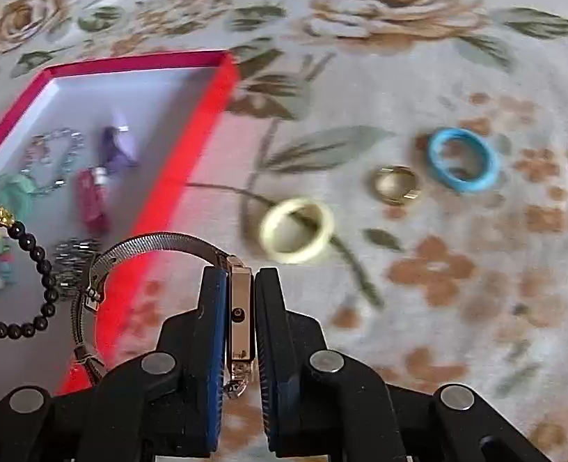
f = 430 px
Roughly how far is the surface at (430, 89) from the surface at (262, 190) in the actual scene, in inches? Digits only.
4.9
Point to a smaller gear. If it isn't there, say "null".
null
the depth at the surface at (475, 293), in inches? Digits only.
7.0
